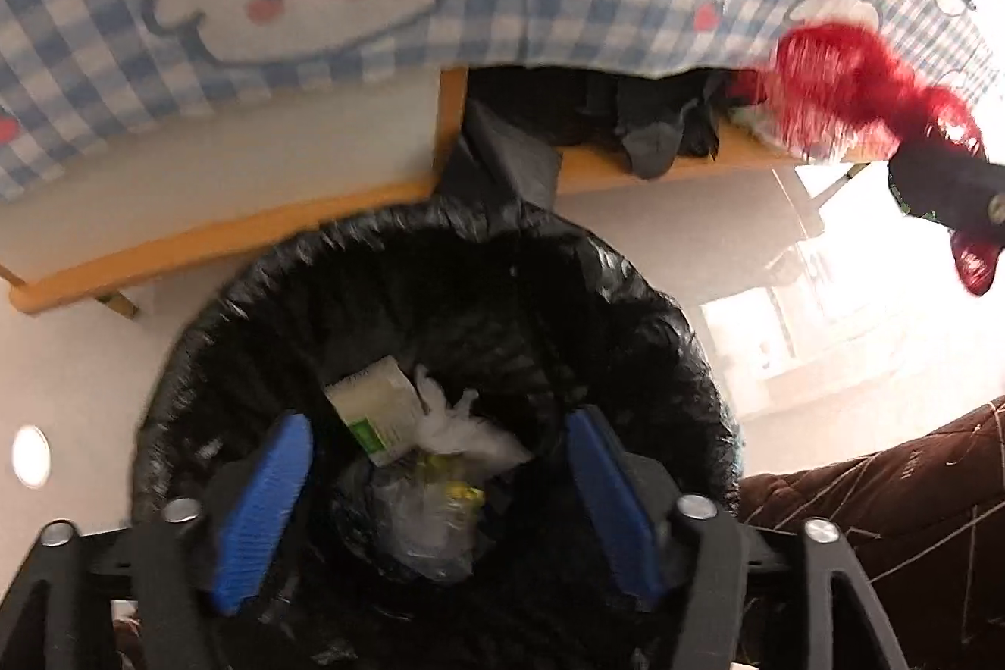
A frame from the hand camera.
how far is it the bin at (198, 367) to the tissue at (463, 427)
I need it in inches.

about 9.8 in

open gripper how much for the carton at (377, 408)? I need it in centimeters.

about 5.9 cm

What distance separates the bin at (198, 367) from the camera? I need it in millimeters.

about 192 mm

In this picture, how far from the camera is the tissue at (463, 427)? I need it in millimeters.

about 389 mm

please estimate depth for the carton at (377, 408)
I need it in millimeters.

about 350 mm

